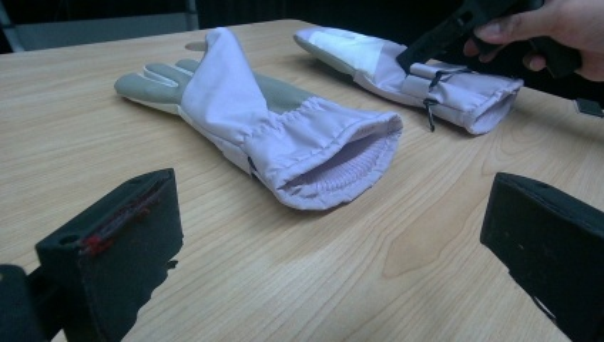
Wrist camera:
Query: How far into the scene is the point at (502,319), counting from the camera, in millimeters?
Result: Roughly 138 millimeters.
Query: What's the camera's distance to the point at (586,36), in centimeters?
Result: 23.2 centimeters from the camera.
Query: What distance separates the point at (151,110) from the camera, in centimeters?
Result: 27.4 centimeters from the camera.
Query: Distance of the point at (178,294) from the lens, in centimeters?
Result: 13.7 centimeters, roughly.
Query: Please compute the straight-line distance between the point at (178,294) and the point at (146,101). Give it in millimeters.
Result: Around 184 millimeters, point to point.
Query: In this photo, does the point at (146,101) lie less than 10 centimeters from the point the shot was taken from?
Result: No.
